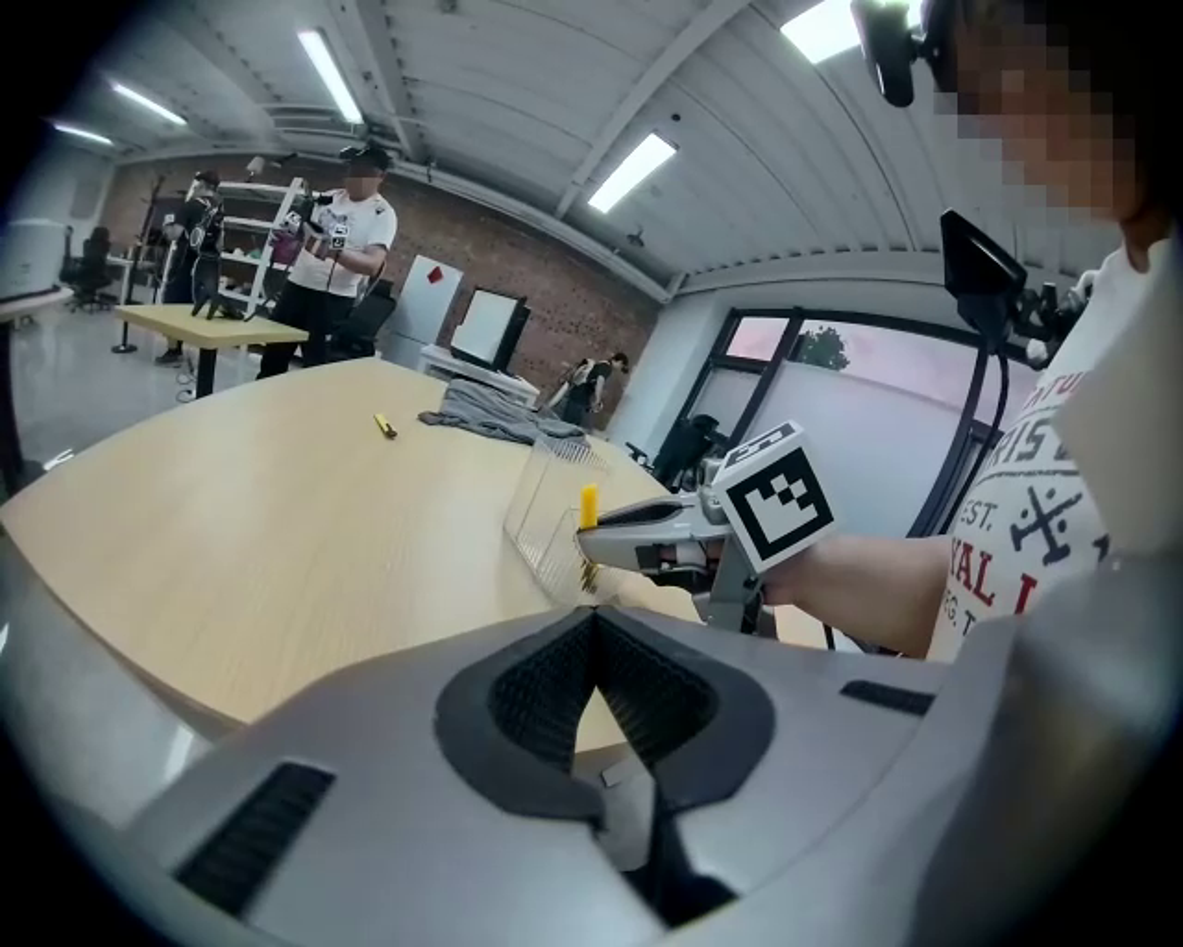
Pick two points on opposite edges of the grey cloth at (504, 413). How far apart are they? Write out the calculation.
Real size ≈ 35.8 cm
Edge pixels: (442, 400), (582, 431)
Size in the image = √((582 − 442)² + (431 − 400)²) = 143 px
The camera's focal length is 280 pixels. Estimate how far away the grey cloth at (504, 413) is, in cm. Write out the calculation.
Distance = focal length × real size / size in the image = 280 × 35.8 / 143 = 70.1 cm
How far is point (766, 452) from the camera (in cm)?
15.3
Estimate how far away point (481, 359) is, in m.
1.526
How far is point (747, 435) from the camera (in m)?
2.585
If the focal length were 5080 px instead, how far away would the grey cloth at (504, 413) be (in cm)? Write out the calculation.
Distance = focal length × real size / size in the image = 5080 × 35.8 / 143 = 1271.8 cm
